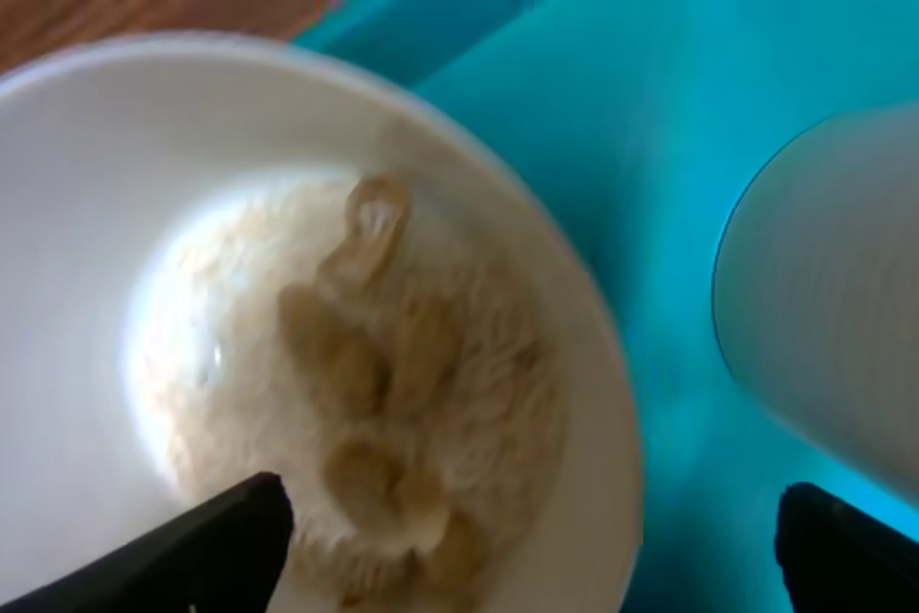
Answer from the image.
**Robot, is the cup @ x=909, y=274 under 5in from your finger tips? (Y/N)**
Y

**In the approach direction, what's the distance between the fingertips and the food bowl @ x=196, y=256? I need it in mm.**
I'd say 40mm.

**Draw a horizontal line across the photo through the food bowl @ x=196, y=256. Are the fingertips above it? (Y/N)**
N.

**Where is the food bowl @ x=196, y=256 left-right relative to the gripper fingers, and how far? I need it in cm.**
Should be 7.2cm to the left.

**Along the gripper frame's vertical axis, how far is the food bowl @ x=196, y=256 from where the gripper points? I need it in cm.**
Shift 3.0cm up.

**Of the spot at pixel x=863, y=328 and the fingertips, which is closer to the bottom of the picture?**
The fingertips are nearer the bottom of the picture than the spot at pixel x=863, y=328.

